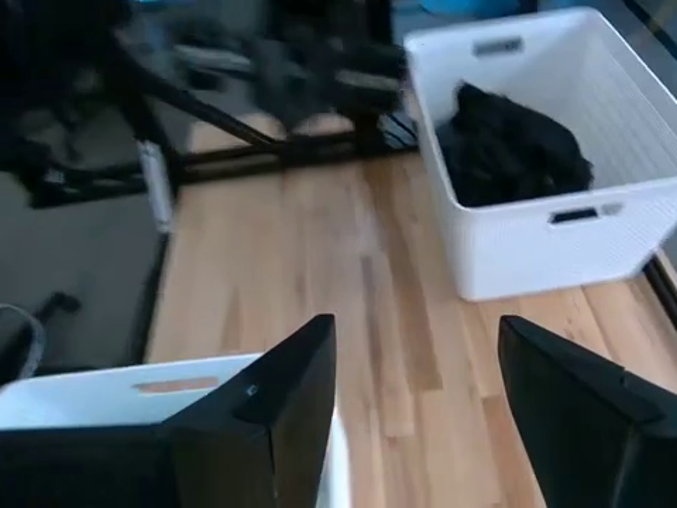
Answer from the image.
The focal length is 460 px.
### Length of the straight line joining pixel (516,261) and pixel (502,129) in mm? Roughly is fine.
182 millimetres

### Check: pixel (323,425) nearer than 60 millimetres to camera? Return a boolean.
False

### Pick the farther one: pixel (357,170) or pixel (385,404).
Pixel (357,170)

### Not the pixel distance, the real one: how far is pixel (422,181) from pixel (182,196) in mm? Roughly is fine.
447 millimetres

